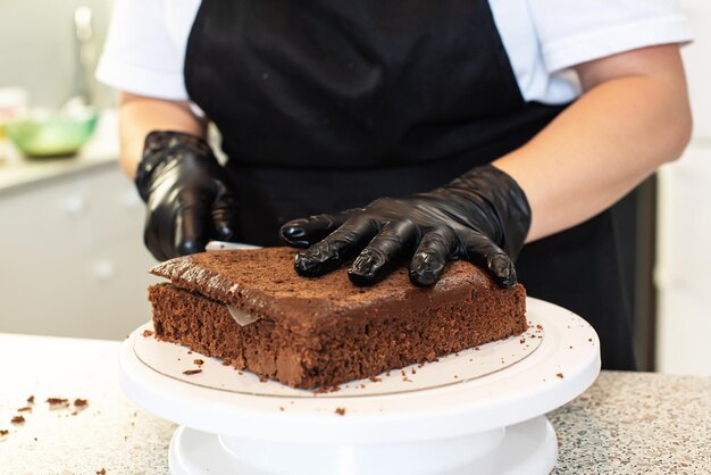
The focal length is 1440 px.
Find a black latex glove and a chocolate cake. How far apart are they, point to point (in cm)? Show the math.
Black latex glove: pixel (421, 232), depth ≈ 98.4 cm
Chocolate cake: pixel (326, 316), depth ≈ 89.8 cm
Difference across the image ≈ 8.3 cm
Depth difference = 98.4 - 89.8 = 8.6 cm
Distance = √(difference across the image² + depth difference²) = √(8.3² + 8.6²) = 12.0 cm
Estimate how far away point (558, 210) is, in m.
1.153
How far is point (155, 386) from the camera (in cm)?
89.6
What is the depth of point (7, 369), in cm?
116.1
